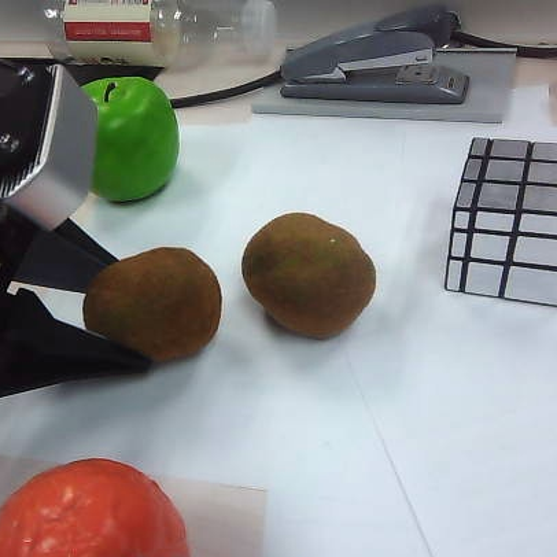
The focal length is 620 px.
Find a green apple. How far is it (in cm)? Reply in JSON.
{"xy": [136, 131], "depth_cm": 39.7}
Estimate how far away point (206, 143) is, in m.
0.476
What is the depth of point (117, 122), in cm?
39.3
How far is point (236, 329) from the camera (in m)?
0.348
